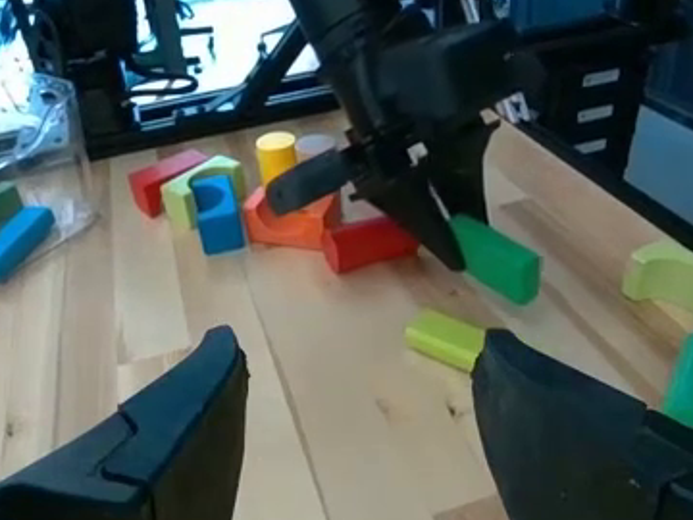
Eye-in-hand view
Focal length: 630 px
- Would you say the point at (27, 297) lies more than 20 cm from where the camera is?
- Yes.
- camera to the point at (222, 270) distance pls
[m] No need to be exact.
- ~0.43 m.
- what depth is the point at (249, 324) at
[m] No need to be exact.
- ~0.38 m.
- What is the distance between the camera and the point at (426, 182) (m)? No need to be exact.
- ~0.35 m.
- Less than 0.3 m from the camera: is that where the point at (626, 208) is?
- No.
